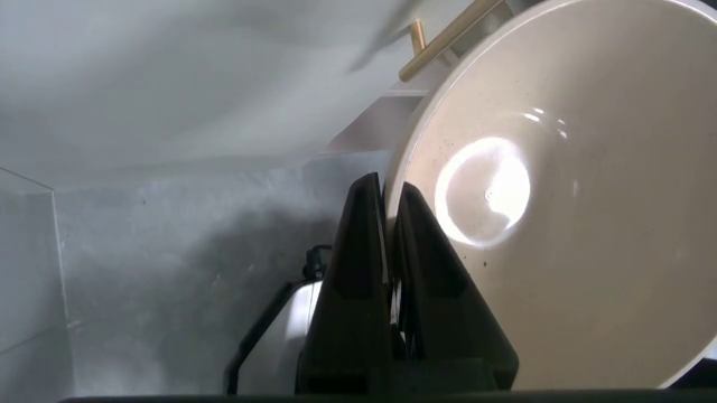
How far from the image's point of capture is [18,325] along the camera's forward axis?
0.50m

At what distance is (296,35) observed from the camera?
0.23 m

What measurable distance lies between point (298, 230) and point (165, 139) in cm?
46.4

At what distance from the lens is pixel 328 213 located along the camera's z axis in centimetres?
85.2

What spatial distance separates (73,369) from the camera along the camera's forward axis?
0.65m

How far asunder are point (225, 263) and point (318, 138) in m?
0.39

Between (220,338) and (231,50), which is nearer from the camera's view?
(231,50)

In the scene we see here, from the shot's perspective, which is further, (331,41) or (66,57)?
(331,41)

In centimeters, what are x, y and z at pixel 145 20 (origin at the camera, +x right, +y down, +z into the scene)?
(-10.8, -9.4, 18.5)

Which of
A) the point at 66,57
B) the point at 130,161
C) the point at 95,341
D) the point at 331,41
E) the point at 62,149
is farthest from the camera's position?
the point at 95,341

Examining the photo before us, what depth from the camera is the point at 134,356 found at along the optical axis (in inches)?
26.82

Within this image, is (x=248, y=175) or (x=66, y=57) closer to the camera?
(x=66, y=57)

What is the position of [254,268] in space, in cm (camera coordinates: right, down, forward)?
(-21.6, 13.2, 77.8)

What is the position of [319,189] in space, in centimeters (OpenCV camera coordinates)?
(-8.5, -3.7, 84.5)

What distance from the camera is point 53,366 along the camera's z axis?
1.918ft

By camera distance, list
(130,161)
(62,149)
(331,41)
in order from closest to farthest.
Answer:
(331,41) < (62,149) < (130,161)

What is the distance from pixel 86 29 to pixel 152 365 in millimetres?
691

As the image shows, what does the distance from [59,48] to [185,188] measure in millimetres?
568

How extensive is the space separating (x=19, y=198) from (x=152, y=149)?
279mm

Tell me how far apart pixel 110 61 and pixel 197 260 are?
22.80 inches

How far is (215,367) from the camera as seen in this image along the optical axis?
2.400 feet

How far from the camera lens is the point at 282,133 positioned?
0.45 meters

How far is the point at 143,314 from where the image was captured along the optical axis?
2.264 ft
